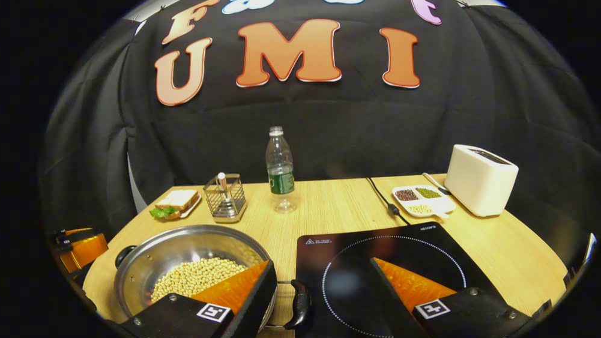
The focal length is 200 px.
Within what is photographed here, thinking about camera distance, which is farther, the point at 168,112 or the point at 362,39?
the point at 168,112

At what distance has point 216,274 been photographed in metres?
0.247

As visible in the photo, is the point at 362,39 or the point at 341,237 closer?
the point at 341,237

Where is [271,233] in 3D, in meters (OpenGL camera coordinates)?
(-0.062, -0.152, -0.374)

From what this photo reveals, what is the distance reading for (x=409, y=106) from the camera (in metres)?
0.556

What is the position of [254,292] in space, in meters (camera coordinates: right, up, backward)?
(-0.031, -0.086, -0.094)

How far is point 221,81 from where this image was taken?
1.777 ft

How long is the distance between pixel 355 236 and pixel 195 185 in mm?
651

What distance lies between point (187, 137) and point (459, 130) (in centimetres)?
106.9

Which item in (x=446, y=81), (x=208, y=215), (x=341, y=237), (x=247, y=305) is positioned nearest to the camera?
(x=247, y=305)

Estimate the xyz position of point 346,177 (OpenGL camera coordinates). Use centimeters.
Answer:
(16.3, -3.3, -65.8)

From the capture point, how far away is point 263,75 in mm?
538

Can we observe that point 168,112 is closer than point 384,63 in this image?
No

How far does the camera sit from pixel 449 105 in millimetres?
538

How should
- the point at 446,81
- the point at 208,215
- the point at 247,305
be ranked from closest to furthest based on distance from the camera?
the point at 247,305
the point at 208,215
the point at 446,81

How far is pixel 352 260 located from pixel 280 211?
0.245 metres

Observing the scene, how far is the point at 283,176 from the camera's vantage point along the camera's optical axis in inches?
16.36

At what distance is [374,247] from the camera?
0.253 m

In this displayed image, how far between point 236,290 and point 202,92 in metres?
0.673

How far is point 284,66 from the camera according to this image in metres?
0.527

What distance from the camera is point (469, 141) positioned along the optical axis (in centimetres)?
58.0

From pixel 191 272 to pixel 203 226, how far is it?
0.103 meters

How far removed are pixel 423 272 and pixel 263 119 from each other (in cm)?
60.5
